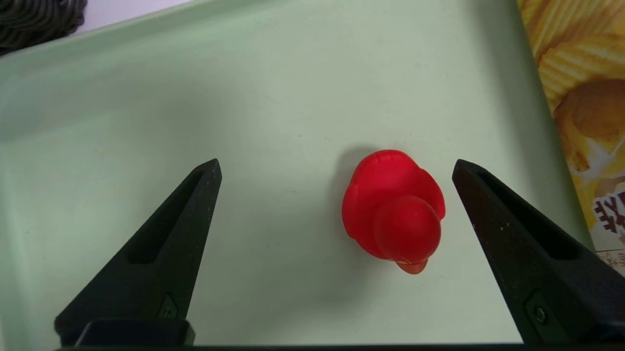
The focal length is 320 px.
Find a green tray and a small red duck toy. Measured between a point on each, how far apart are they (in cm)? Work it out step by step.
Green tray: pixel (146, 97), depth ≈ 17.2 cm
Small red duck toy: pixel (393, 209), depth ≈ 12.5 cm
Gap in the image plane ≈ 13.6 cm
Depth gap = 17.2 − 12.5 = 4.7 cm
Total distance = √(gap in the image plane² + depth gap²) = √(13.6² + 4.7²) = 14.4 cm
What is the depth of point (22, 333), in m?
0.16
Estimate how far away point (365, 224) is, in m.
0.14
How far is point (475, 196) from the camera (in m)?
0.10
